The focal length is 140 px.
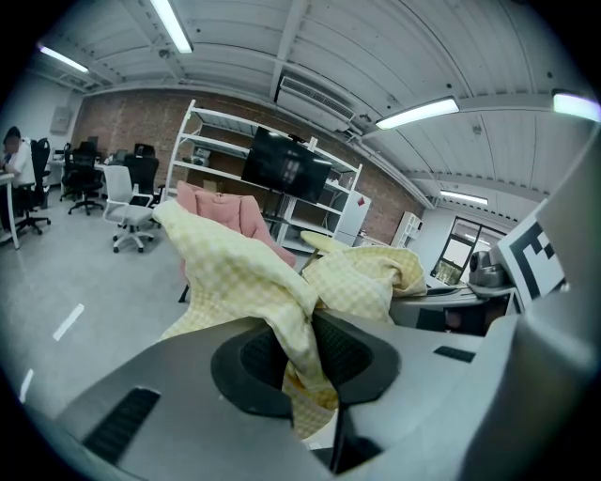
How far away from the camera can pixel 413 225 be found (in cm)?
386.4

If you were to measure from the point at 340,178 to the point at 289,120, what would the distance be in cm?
157.3

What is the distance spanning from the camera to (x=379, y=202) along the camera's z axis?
137.18 inches

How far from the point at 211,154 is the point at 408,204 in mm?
5400

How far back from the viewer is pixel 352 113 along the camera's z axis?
5.868 feet

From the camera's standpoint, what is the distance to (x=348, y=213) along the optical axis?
2615 mm

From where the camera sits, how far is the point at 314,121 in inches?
89.03

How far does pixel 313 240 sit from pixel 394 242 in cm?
417.4

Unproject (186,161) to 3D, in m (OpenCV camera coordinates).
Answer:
(-1.692, -1.166, 1.592)

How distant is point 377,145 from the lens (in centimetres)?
274.5

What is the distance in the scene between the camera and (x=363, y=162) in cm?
298.3

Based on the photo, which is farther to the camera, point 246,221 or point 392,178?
point 392,178

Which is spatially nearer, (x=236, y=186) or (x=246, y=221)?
(x=246, y=221)

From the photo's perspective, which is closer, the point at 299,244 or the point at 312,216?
the point at 299,244

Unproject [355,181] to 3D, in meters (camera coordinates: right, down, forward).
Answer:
(0.982, -1.060, 2.380)

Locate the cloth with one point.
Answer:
(282, 301)

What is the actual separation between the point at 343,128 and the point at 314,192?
1432 millimetres

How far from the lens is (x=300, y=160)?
1839mm
